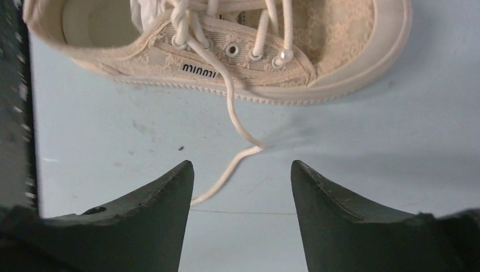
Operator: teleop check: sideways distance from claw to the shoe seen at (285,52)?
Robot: 2.8 centimeters right.
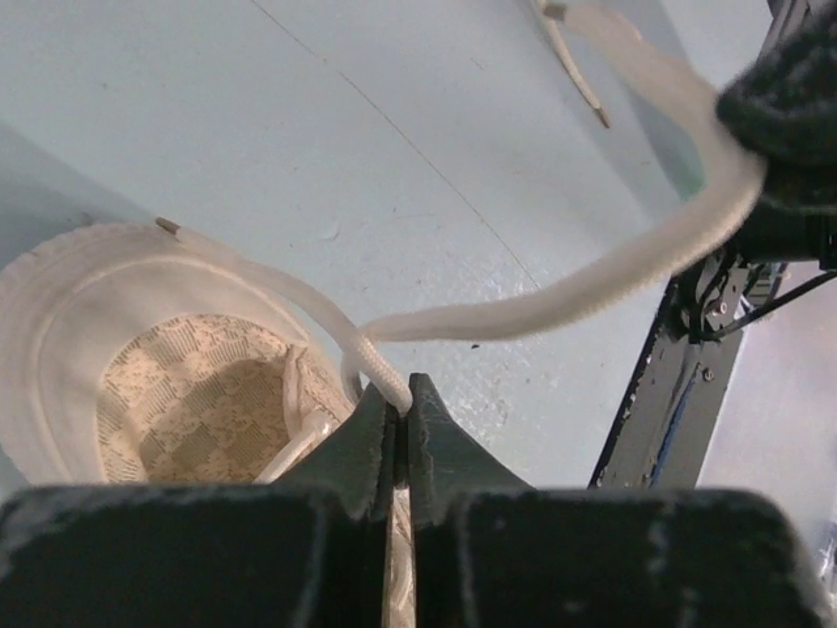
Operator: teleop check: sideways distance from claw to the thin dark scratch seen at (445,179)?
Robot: 2.0 centimeters right.
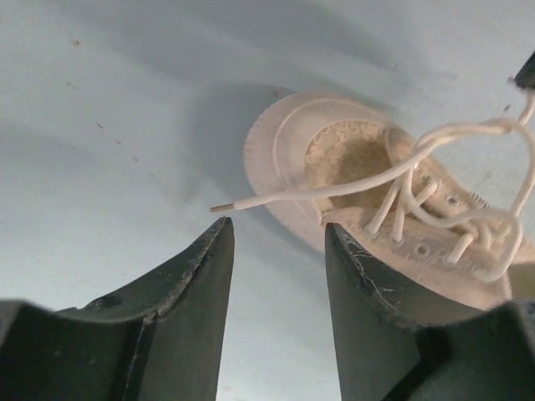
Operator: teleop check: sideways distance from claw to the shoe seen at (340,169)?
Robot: 3.9 centimeters right.
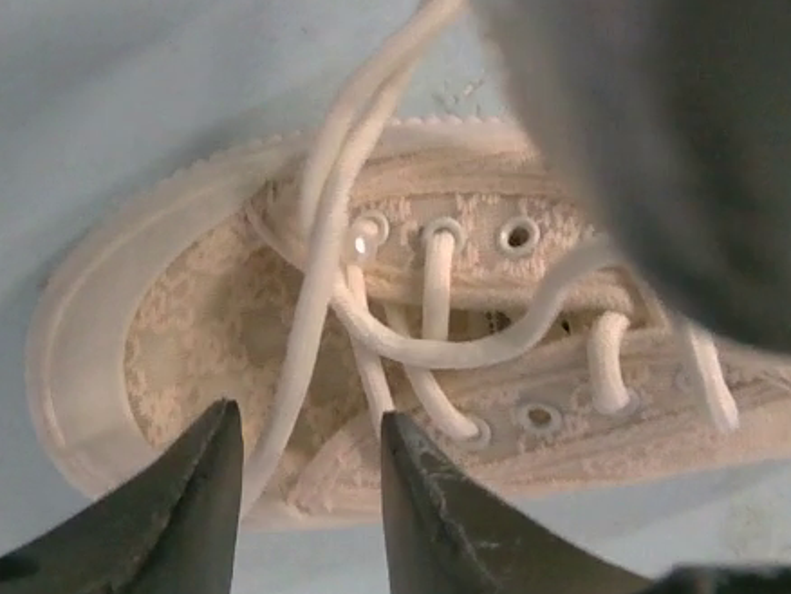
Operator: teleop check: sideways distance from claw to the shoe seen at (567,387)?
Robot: 5.3 centimeters right.
